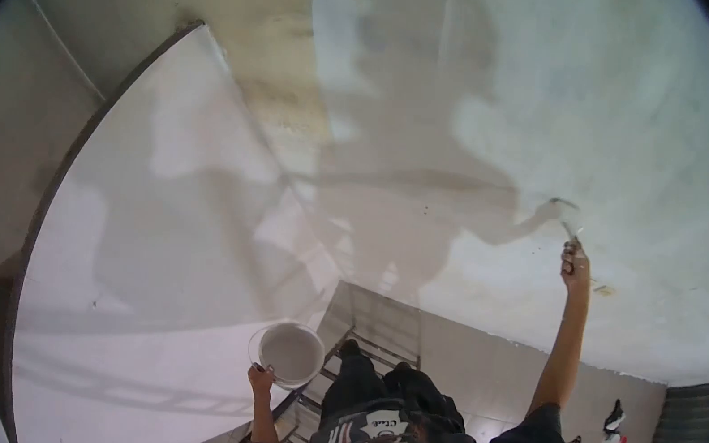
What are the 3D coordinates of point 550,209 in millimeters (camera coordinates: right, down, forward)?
(500, -42, 579)

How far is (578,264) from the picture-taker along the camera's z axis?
398 mm

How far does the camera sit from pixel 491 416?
64.42 inches

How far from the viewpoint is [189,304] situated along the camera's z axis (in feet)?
2.49

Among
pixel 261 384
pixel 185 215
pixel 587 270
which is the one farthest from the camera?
pixel 185 215

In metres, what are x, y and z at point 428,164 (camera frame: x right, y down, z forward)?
(0.191, -0.150, 0.686)

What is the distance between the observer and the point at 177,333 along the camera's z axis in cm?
72.8

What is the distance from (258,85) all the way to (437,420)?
2.776 feet

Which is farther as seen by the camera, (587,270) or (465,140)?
(465,140)

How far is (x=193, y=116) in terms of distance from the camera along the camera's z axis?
569mm

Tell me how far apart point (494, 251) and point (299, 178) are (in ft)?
2.50

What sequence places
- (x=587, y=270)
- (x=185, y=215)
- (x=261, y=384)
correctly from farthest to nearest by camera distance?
(x=185, y=215)
(x=261, y=384)
(x=587, y=270)

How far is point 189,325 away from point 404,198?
847mm

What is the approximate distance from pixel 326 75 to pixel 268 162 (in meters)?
0.44

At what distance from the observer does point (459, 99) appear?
0.47 meters

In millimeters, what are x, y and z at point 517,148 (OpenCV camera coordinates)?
(340, -159, 493)

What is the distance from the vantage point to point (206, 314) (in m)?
0.84

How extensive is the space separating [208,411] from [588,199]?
1.52 m

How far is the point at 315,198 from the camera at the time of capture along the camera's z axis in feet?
3.64

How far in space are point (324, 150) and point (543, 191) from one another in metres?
0.60

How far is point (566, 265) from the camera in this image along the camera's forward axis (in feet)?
1.39

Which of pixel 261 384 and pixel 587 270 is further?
pixel 261 384
